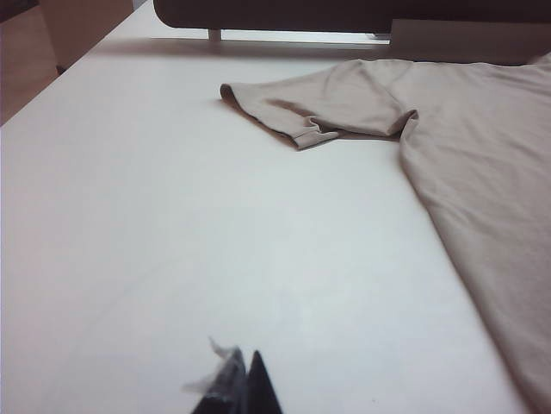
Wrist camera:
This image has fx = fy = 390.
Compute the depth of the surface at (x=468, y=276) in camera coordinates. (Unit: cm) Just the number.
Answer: 28.0
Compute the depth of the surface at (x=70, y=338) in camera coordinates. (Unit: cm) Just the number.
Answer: 23.6
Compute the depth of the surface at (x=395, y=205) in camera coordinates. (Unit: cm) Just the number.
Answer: 34.5
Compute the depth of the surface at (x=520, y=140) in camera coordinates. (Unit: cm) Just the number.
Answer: 44.1
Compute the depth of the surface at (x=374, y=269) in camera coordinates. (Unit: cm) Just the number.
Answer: 28.3
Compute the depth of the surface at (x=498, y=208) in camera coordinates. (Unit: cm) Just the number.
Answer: 34.3
